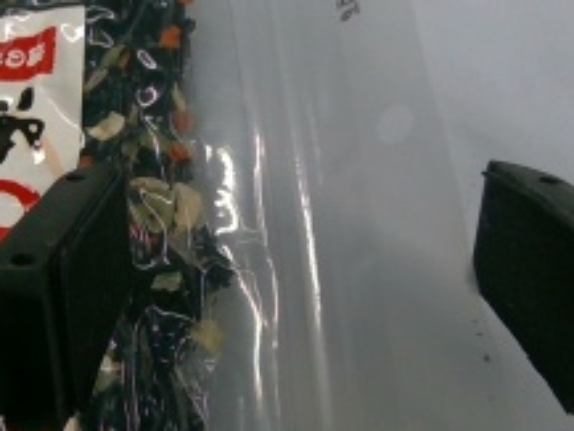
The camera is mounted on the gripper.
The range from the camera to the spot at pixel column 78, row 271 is 73 mm.
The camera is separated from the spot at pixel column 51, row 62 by 132 mm.
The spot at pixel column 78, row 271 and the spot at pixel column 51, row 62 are 79 mm apart.
